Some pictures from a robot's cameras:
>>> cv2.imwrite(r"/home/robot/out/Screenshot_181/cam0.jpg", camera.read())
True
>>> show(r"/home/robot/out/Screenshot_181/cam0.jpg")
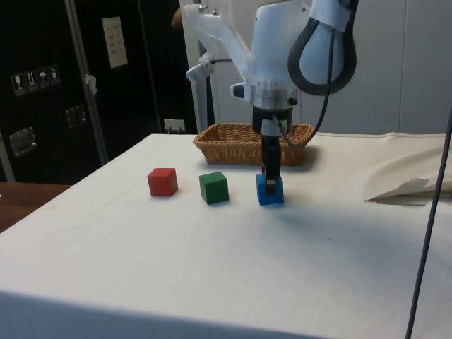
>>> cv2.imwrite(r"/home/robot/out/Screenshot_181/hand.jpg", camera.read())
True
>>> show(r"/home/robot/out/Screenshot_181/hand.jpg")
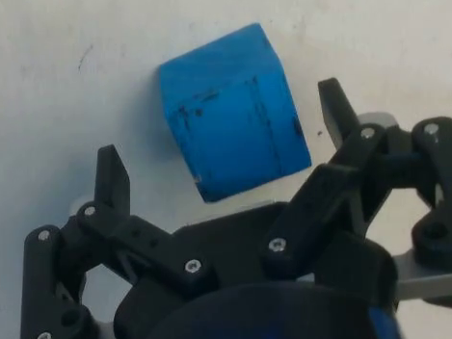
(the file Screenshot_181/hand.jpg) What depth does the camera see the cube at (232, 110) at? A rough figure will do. 9 inches
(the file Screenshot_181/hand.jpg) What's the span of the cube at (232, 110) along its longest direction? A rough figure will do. 3 inches
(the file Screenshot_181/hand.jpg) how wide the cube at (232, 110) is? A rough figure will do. 2 inches
